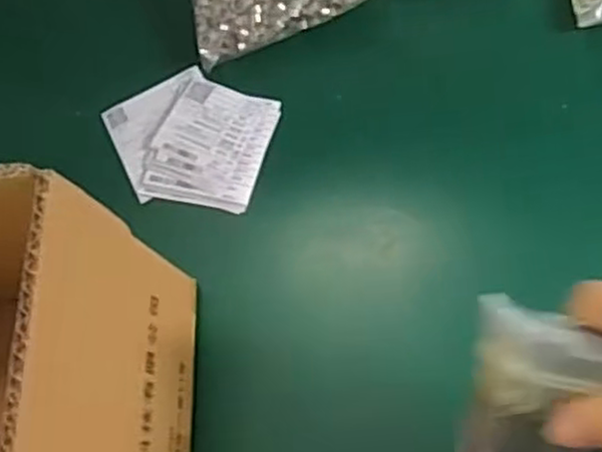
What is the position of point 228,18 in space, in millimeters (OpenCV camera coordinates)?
(-50, -151, 511)

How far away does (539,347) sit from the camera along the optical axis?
11.32 inches

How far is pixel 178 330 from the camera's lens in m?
0.432

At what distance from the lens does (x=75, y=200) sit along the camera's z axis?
12.48 inches

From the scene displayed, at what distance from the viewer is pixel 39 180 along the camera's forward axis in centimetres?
30.2

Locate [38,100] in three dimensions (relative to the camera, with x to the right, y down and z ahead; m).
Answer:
(-0.217, -0.109, 0.625)

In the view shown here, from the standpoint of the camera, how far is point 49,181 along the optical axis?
30.2 cm

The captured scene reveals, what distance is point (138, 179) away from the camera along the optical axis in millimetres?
518

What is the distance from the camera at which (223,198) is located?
1.639ft

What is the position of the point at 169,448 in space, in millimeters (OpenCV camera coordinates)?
(-66, 117, 409)

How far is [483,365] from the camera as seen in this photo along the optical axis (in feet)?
0.989

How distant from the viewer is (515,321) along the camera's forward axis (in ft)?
0.956
